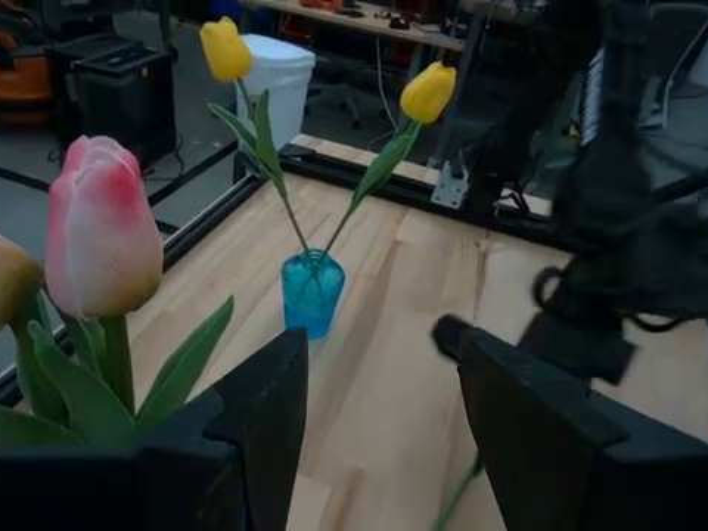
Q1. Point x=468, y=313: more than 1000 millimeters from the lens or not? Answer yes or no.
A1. No

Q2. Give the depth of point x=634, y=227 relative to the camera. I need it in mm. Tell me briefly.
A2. Looking through the camera, point x=634, y=227 is about 345 millimeters away.

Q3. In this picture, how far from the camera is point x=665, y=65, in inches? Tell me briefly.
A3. The estimated depth of point x=665, y=65 from the camera is 106.1 inches.

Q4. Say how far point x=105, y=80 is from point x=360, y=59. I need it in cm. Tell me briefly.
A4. Point x=360, y=59 lies at a distance from point x=105, y=80 of about 175.8 centimeters.

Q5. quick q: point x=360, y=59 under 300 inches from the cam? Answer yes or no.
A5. Yes

